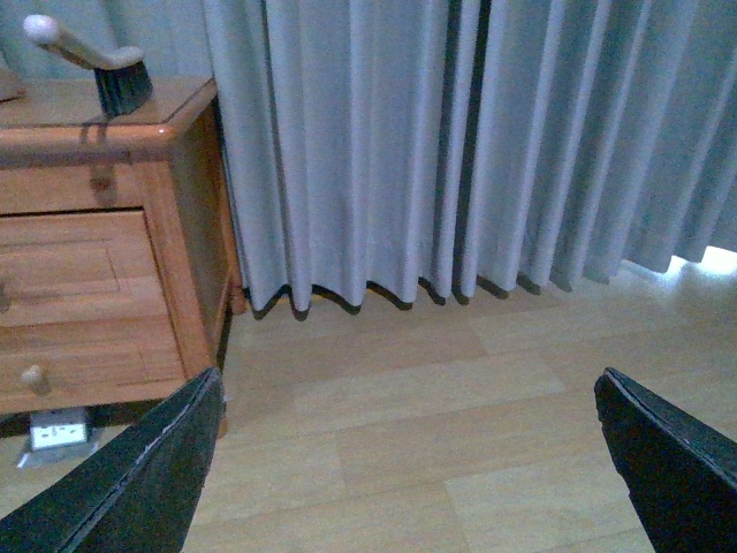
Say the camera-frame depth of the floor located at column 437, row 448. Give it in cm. 76.7 centimetres.
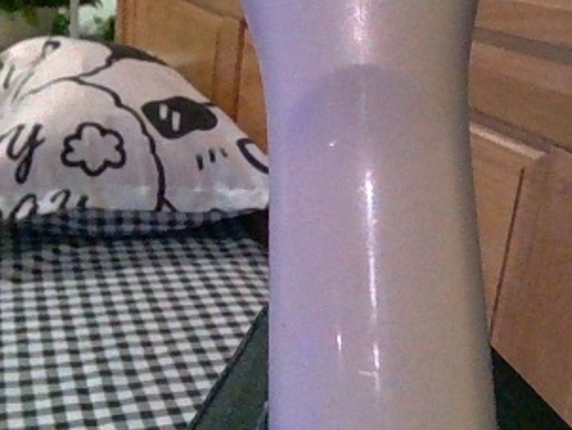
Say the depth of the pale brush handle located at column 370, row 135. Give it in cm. 8.0 centimetres.
